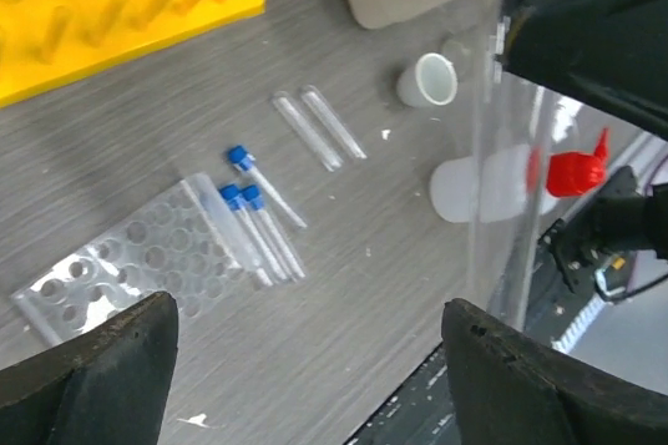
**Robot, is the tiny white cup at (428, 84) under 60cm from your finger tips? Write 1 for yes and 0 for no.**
1

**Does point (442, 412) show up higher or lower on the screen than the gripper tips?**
lower

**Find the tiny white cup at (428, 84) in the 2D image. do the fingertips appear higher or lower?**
lower

